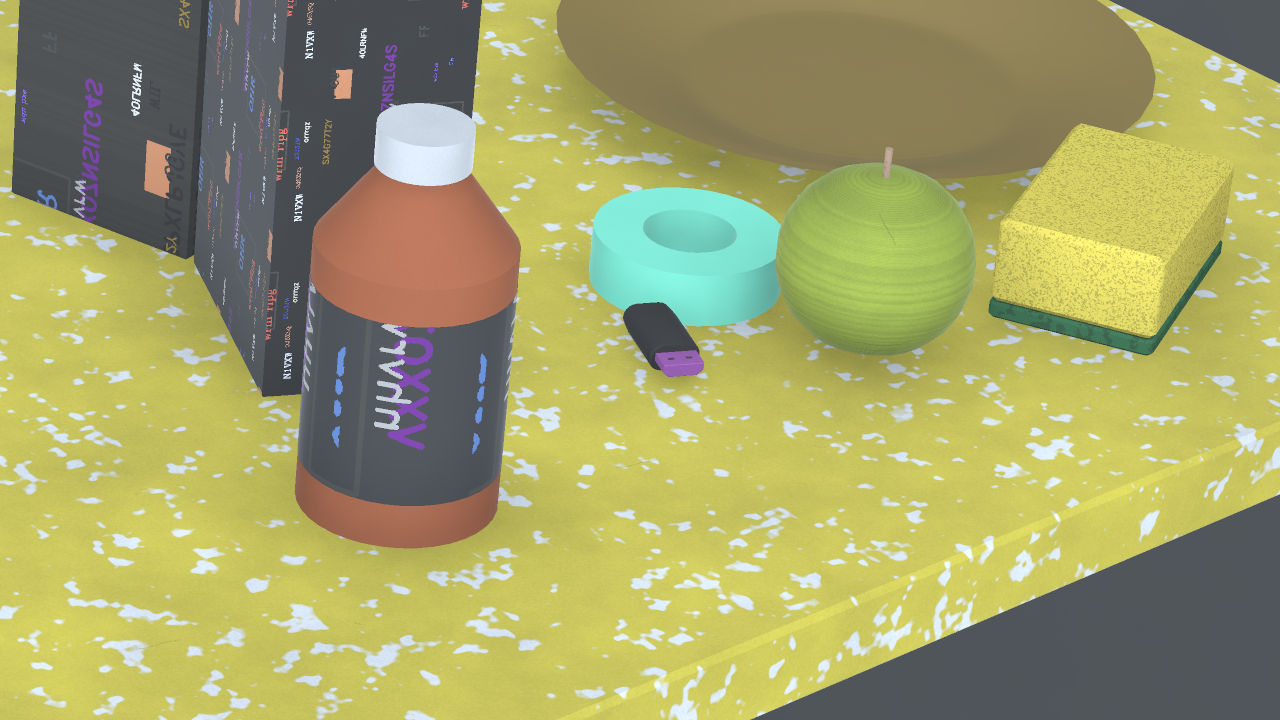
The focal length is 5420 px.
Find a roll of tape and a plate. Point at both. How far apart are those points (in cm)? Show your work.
Roll of tape: at (686, 254), depth ≈ 181.2 cm
Plate: at (867, 76), depth ≈ 198.6 cm
Offset across the image ≈ 9.7 cm
Depth offset = 198.6 - 181.2 = 17.4 cm
Total distance = √(offset across the image² + depth offset²) = √(9.7² + 17.4²) = 19.9 cm
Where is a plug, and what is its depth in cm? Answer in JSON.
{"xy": [663, 339], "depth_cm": 177.7}
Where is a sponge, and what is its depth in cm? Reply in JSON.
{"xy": [1111, 239], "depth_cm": 181.2}
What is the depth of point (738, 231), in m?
1.831
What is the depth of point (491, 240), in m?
1.633
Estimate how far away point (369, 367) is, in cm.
163.4
